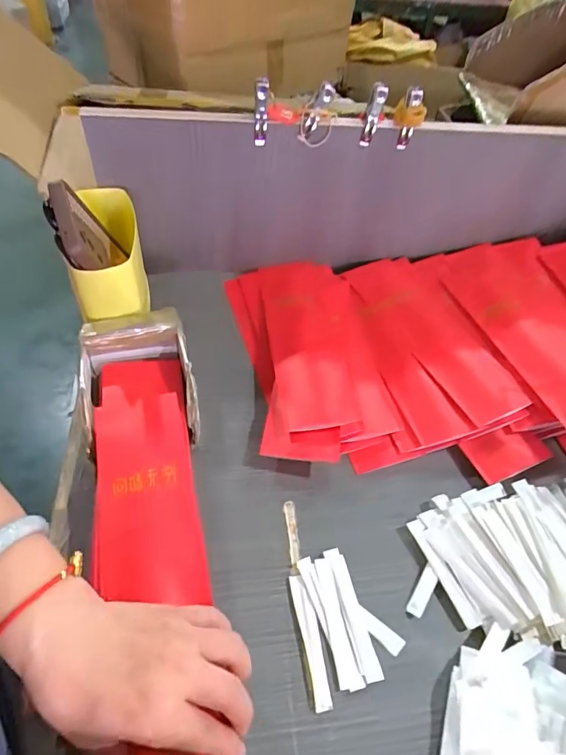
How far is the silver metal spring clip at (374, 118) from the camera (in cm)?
48.3
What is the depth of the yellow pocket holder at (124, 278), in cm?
49.3
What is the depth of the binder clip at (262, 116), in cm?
47.7
